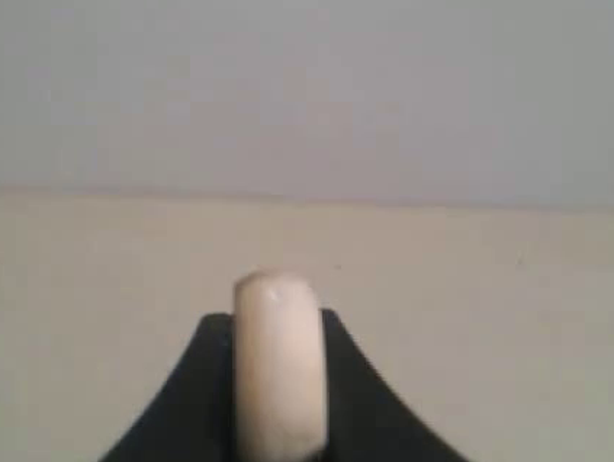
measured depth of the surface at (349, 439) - 8 cm.
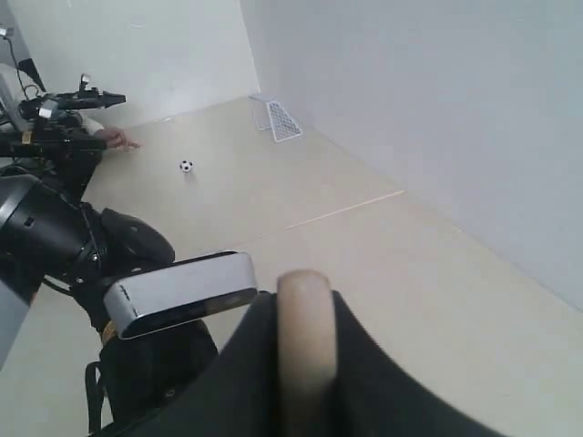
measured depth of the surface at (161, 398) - 25 cm.
